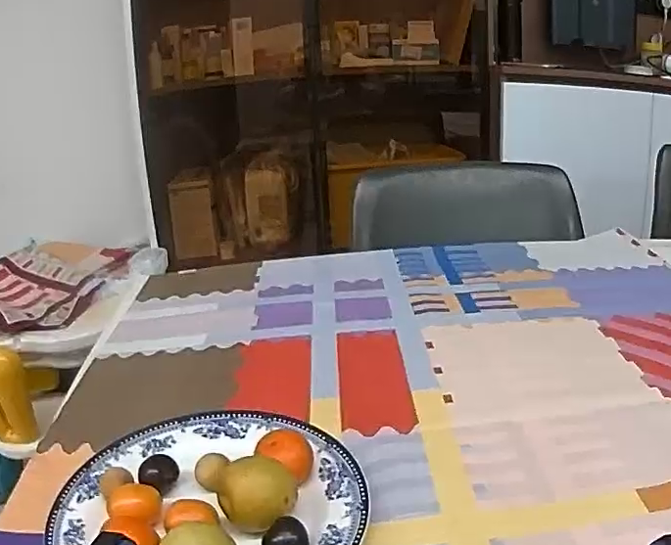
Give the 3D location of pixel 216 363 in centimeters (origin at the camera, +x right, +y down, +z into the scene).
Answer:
(-11.5, 8.6, 57.2)

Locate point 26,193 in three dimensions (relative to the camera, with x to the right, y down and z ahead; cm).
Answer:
(-96.0, -27.6, 169.9)

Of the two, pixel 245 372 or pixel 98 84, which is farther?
pixel 98 84

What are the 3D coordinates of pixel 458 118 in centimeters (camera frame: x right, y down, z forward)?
(30.3, -39.6, 147.6)

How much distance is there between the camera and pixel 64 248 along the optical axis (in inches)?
66.10

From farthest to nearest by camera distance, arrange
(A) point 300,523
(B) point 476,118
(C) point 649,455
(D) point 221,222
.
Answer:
(D) point 221,222
(B) point 476,118
(C) point 649,455
(A) point 300,523

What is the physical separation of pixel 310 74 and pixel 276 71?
0.10 meters

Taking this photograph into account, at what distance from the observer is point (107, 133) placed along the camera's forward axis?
1662mm

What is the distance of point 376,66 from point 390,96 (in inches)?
3.56

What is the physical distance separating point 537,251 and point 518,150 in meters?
0.57

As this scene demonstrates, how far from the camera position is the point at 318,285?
0.74 m

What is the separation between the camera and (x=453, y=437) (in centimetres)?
43.2

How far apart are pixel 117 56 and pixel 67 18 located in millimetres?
209

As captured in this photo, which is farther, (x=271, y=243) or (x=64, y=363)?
(x=271, y=243)

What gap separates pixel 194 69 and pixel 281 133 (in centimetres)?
28.1

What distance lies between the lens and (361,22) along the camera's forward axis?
1460 millimetres

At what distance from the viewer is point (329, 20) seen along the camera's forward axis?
144.1 cm

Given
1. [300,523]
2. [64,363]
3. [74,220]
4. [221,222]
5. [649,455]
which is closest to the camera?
[300,523]

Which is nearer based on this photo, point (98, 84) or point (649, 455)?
point (649, 455)

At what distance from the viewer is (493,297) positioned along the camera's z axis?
67.4cm

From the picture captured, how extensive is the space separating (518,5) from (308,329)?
123.4 centimetres

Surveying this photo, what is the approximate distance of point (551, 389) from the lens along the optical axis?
0.48 m

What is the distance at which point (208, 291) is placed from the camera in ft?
2.50
